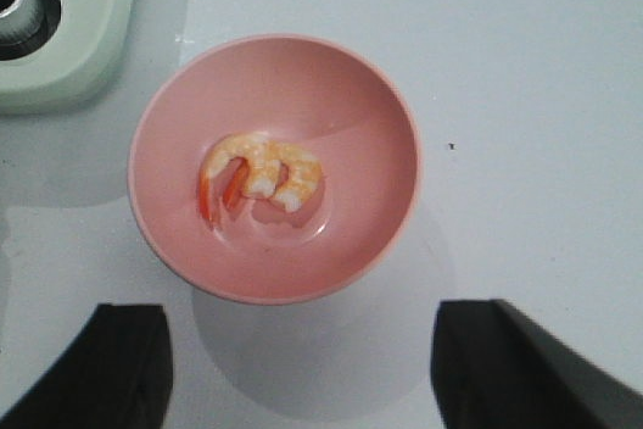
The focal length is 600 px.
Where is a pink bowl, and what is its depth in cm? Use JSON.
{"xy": [301, 89], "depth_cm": 31.7}
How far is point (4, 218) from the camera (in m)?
0.336
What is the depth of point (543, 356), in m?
0.088
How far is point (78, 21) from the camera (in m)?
0.310
